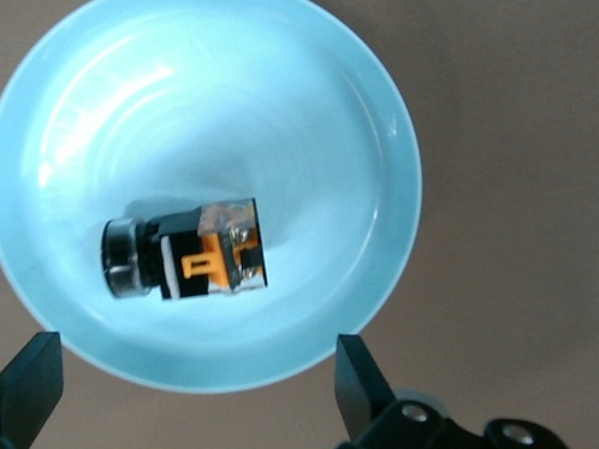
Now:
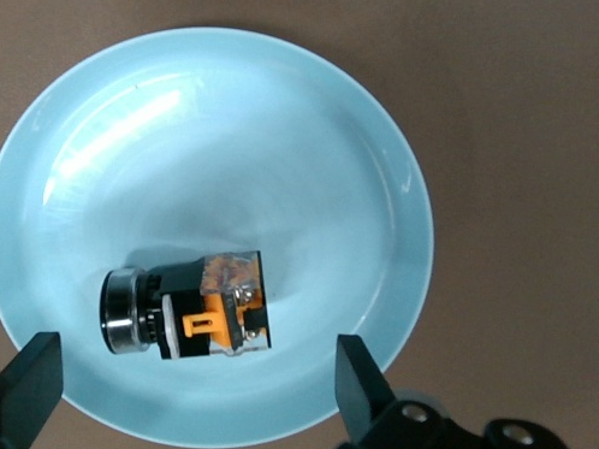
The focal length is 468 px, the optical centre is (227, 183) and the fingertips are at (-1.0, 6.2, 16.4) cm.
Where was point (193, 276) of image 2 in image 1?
[190, 220]
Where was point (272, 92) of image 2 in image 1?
[268, 42]
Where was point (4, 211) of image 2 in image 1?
[5, 165]
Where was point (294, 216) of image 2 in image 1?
[288, 166]
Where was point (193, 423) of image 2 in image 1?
[194, 367]
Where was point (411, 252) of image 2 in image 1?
[401, 195]
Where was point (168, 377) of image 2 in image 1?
[170, 321]
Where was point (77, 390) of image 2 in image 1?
[83, 339]
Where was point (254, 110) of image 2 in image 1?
[249, 60]
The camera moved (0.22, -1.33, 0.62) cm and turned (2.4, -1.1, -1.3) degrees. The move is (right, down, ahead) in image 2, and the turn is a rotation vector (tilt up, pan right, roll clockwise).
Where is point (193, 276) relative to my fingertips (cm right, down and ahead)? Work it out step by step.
Same point in image 1: (190, 220)
Lens distortion: small
Corrected for the turn = (190, 220) rotated by (-2.4, 1.1, 1.3) degrees = (198, 239)
Shift in y = 239 - 276 = -37 px
Pixels from centre = 239 - 183 = 56 px
Depth = (focal length * move down - pixels from centre * move ahead) / shift = (468 * (-1.33) - 56 * 0.62) / (-37) = (-622.44 - 34.72) / (-37) = -657.16 / (-37) = 17.8 cm
Right of the camera = (x - centre x) * depth / focal length = (193 - 227) * 17.8 / 468 = -1.3 cm
Down from the camera = (y - centre y) * depth / focal length = (276 - 183) * 17.8 / 468 = 3.5 cm
From the fingertips = (right, down, depth) - fingertips = (-1.3, 3.5, 17.8) - (-1.0, 6.2, 16.4) = (-0.3, -2.7, 1.4) cm
Between the fingers? no
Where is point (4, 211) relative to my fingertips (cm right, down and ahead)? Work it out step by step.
Same point in image 1: (5, 165)
Lens distortion: small
Corrected for the turn = (5, 165) rotated by (-2.4, 1.1, 1.3) degrees = (16, 180)
Shift in y = 180 - 211 = -31 px
Pixels from centre = 180 - 183 = -3 px
Depth = (focal length * move down - pixels from centre * move ahead) / shift = (468 * (-1.33) - (-3) * 0.62) / (-31) = (-622.44 - (-1.86)) / (-31) = -620.58 / (-31) = 20.0 cm
Right of the camera = (x - centre x) * depth / focal length = (4 - 227) * 20.0 / 468 = -9.5 cm
Down from the camera = (y - centre y) * depth / focal length = (211 - 183) * 20.0 / 468 = 1.2 cm
From the fingertips = (right, down, depth) - fingertips = (-9.5, 1.2, 20.0) - (-1.0, 6.2, 16.4) = (-8.5, -5.0, 3.6) cm
Between the fingers? no
